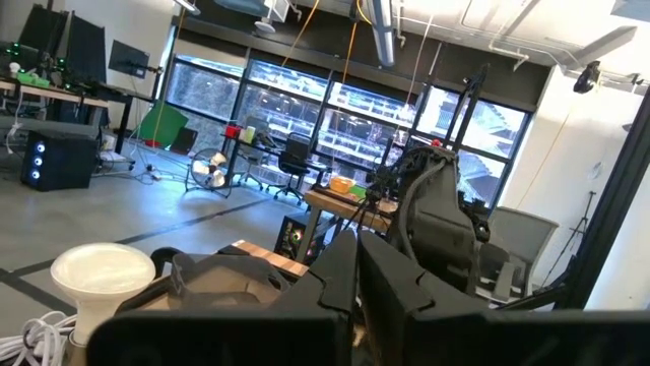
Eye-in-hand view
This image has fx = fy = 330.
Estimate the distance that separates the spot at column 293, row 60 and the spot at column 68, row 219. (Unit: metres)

Roughly 3.54 meters.

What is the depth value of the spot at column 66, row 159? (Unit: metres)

Roughly 2.90 meters.

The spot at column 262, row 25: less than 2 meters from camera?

No.

